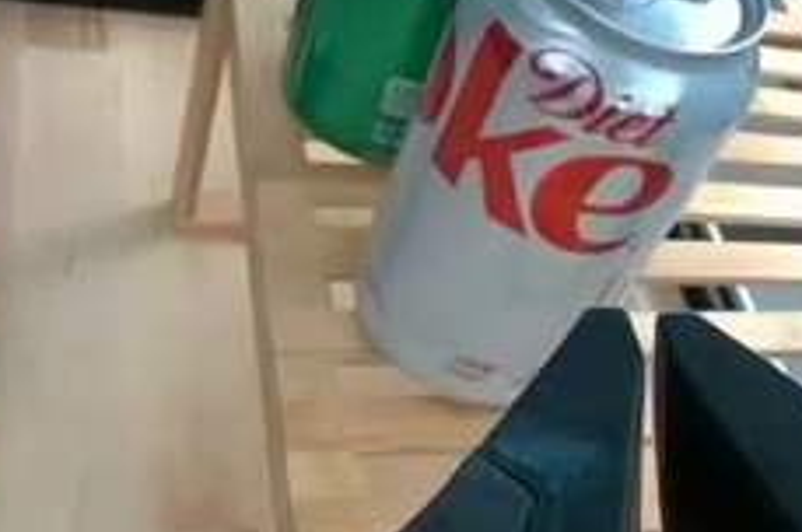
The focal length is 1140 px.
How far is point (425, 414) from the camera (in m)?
0.28
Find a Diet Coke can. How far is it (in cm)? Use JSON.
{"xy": [565, 155], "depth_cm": 22.3}
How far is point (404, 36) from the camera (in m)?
0.30
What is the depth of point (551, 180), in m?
0.23
